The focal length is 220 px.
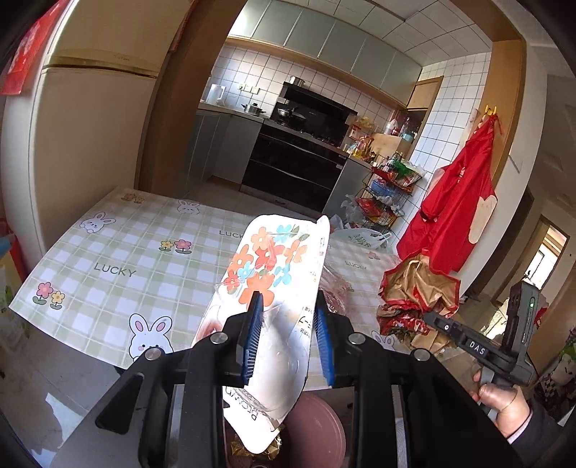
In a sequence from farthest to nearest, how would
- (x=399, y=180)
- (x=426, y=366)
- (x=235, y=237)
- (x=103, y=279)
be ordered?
(x=399, y=180)
(x=235, y=237)
(x=103, y=279)
(x=426, y=366)

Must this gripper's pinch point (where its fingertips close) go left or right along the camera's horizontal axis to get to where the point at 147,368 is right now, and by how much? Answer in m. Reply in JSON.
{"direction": "left", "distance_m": 0.049}

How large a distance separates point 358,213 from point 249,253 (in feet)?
5.867

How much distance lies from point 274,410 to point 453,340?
230 millimetres

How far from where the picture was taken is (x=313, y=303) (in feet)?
0.381

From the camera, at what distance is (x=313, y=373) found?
1.076ft

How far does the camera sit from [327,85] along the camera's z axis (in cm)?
215.9

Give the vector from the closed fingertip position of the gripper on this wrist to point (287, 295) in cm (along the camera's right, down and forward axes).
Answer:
(0.1, -0.1, 0.1)

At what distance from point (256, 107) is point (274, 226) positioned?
250.7cm

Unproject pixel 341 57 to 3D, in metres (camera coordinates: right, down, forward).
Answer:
(0.588, -1.938, 1.713)

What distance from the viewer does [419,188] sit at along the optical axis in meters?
1.516

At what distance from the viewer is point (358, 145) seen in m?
2.060

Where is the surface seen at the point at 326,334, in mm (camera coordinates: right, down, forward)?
(17, 40, 86)

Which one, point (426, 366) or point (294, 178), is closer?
point (426, 366)

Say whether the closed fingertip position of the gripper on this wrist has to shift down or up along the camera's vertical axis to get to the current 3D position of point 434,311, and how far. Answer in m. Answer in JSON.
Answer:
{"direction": "down", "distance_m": 0.060}

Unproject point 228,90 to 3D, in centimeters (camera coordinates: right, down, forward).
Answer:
(-69.3, -179.7, 217.4)

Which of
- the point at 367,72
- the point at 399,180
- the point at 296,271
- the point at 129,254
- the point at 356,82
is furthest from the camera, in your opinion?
the point at 356,82

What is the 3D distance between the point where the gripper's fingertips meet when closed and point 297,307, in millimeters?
12

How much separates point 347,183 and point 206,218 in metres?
1.819

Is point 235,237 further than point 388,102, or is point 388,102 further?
point 388,102

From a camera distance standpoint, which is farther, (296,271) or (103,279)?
(103,279)

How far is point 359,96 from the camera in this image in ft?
7.213

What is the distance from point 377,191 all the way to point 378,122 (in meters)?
1.341

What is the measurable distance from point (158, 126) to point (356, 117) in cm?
230.8

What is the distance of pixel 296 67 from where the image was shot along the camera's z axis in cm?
204.4

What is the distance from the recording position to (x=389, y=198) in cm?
162.7

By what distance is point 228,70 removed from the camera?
2.041 meters
